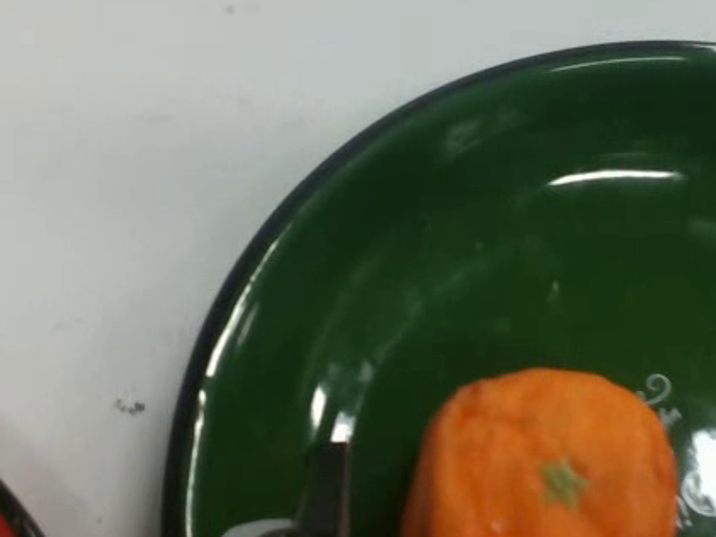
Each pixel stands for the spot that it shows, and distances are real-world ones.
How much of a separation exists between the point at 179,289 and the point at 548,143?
10.0 centimetres

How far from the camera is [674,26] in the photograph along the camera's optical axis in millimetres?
291

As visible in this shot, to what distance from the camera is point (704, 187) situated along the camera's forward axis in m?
0.261

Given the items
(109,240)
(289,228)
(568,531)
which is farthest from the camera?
(109,240)

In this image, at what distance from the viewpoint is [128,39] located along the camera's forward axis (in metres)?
0.299

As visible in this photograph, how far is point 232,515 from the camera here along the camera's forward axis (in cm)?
21.9

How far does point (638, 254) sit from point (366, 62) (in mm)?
94

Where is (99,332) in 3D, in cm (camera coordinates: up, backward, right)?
(-1.6, -26.0, -6.4)

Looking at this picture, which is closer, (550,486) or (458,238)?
(550,486)

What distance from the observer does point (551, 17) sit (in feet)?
0.967

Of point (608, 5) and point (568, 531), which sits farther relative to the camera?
point (608, 5)

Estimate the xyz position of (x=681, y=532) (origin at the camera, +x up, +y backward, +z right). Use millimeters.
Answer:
(-60, -230, 73)

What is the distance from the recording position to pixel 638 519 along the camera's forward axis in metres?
0.198

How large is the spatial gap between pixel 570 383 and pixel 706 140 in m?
0.083

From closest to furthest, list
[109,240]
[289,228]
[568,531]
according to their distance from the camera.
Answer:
[568,531] < [289,228] < [109,240]

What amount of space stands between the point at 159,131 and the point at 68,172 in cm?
2.6

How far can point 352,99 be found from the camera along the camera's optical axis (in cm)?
28.6

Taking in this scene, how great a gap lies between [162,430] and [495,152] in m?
0.106

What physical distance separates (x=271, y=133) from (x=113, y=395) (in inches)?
3.24

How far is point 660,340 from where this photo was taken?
24.9 centimetres

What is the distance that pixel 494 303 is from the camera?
0.255 meters

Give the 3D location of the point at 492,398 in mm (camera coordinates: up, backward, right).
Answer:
(-28, -216, 28)

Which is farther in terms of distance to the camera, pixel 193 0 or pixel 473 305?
pixel 193 0
